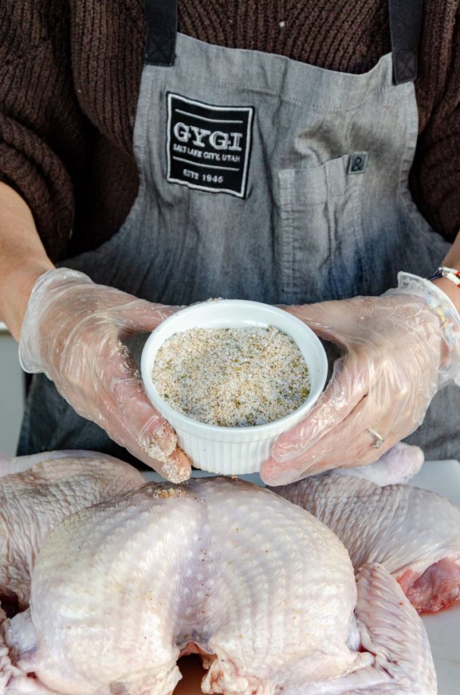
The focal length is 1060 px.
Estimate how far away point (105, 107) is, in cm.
68.9
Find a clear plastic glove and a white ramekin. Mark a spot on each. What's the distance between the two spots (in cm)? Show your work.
Clear plastic glove: at (98, 362), depth ≈ 56.1 cm
White ramekin: at (217, 437), depth ≈ 49.9 cm
Difference across the image ≈ 7.2 cm
Depth difference = 56.1 − 49.9 = 6.2 cm
Straight-line distance = √(difference across the image² + depth difference²) = √(7.2² + 6.2²) = 9.5 cm
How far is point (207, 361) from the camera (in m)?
0.531
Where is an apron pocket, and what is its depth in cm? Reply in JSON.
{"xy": [322, 231], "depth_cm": 69.7}
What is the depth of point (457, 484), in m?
0.686
